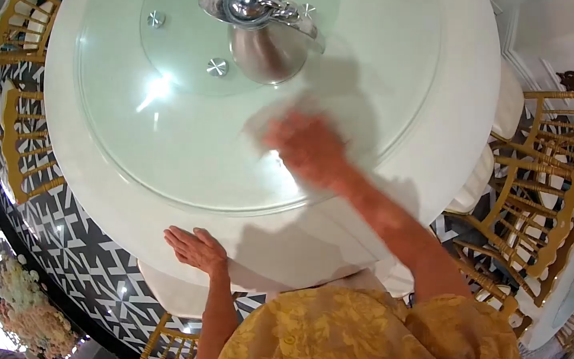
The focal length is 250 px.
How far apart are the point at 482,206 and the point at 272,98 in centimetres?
153.3

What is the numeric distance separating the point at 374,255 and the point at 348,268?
7.2cm

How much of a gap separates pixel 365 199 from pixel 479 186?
0.795 meters

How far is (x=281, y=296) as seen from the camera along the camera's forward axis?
1.316ft

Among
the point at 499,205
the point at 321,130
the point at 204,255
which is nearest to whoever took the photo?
the point at 321,130

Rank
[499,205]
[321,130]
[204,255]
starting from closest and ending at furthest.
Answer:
1. [321,130]
2. [204,255]
3. [499,205]

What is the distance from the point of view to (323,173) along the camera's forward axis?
448 millimetres

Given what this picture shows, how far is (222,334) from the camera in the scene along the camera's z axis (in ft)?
1.243

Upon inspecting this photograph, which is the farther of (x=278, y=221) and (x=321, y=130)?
(x=278, y=221)

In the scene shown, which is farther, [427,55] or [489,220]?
[489,220]

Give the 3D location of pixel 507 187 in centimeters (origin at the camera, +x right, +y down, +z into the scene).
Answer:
(94.6, 5.7, 73.6)

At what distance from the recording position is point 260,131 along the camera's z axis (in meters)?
0.488

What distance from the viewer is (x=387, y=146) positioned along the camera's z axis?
1.702ft

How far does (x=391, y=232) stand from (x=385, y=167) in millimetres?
192

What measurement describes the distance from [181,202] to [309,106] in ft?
1.241

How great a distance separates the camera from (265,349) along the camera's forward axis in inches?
10.38

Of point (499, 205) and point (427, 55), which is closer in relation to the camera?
point (427, 55)

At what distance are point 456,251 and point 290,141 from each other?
148.4 centimetres

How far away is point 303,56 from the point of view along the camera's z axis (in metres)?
0.422

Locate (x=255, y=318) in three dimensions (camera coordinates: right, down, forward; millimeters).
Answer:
(-52, 223, 346)

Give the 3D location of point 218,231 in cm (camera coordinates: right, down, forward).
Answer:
(-16.8, 12.8, 57.8)

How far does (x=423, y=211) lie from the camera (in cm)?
54.6

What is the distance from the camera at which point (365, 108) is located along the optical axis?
1.674ft
